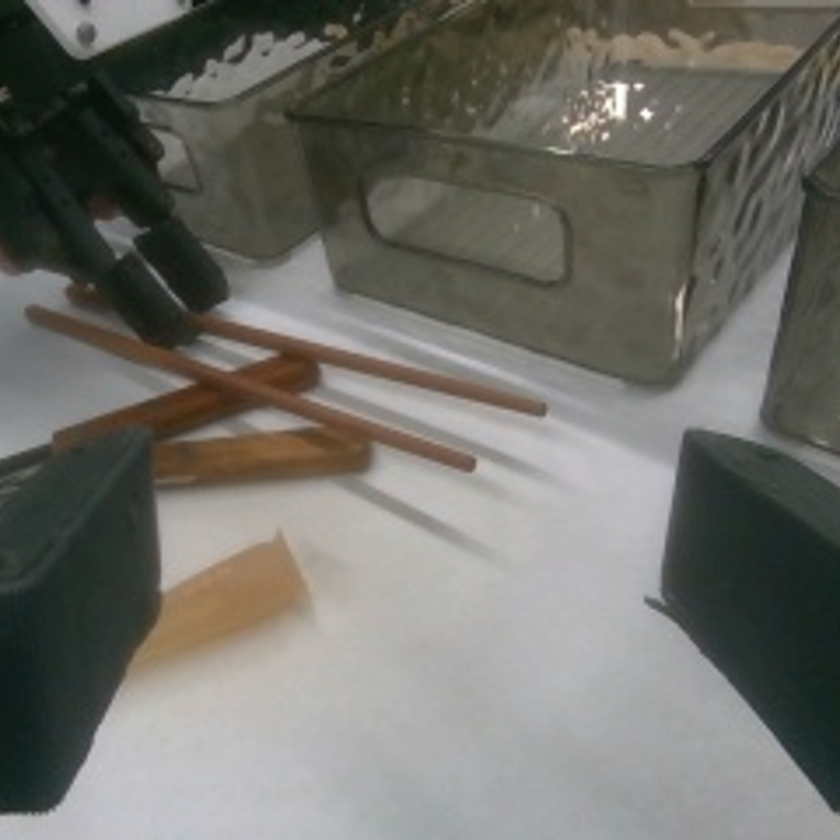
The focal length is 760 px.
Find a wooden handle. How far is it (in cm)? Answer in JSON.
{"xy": [246, 586], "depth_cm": 20.7}
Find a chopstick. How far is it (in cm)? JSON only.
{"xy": [82, 330], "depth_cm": 33.2}
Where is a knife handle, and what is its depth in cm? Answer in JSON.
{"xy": [187, 411], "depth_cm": 27.0}
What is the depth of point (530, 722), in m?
0.174
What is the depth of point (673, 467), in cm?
22.0
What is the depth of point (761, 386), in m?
0.235
